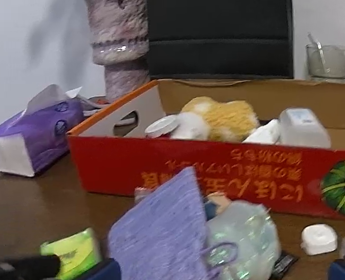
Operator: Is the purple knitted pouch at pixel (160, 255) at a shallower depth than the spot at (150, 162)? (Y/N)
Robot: Y
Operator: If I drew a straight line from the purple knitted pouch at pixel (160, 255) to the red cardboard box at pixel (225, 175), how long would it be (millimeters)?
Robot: Around 116mm, point to point.
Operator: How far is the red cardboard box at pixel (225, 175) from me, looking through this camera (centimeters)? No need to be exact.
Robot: Roughly 29cm from the viewpoint.
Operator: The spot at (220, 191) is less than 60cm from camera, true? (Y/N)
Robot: Y
